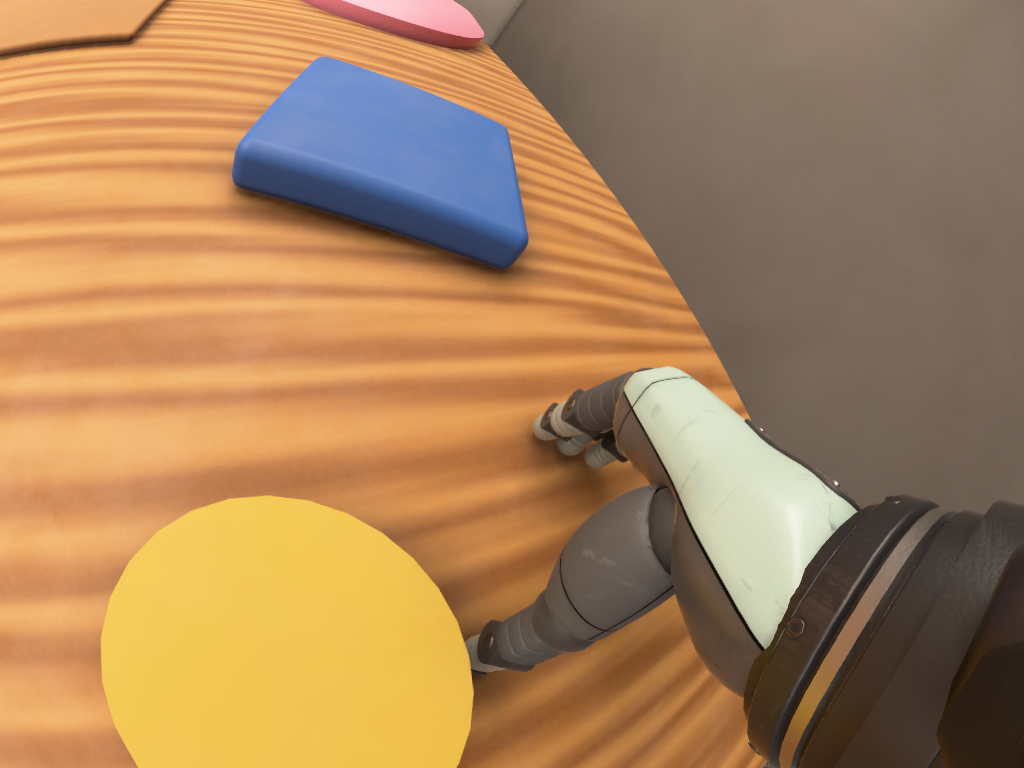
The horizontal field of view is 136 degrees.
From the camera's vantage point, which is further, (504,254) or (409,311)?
(504,254)

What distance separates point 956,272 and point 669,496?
3.257 feet

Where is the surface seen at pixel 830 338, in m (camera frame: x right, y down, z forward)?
(0.705, -0.101, 0.771)

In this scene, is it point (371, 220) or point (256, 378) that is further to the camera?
point (371, 220)

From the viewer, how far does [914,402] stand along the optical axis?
624mm

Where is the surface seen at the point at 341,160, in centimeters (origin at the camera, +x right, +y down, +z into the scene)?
(-9.4, -12.3, 20.3)

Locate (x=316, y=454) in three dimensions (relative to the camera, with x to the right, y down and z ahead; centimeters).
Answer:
(-7.9, 2.8, 16.0)

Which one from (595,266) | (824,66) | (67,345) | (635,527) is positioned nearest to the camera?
(635,527)

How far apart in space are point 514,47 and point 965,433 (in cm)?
198.8

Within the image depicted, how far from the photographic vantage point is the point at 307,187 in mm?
202

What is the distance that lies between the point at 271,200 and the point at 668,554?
25.7cm

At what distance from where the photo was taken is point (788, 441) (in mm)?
869

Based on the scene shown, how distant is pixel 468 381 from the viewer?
0.222 meters

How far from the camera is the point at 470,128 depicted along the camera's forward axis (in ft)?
0.998

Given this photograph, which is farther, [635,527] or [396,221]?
[396,221]

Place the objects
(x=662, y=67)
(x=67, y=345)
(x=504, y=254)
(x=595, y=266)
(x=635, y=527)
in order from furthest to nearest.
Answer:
(x=662, y=67) → (x=595, y=266) → (x=504, y=254) → (x=67, y=345) → (x=635, y=527)

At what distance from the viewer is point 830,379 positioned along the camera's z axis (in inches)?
30.68

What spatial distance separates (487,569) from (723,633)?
12.8 cm

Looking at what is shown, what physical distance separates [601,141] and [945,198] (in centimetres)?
99.7

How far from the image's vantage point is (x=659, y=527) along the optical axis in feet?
0.291

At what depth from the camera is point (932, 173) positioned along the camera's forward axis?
0.512 meters

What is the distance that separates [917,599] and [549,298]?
0.280 metres

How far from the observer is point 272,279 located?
0.186 m
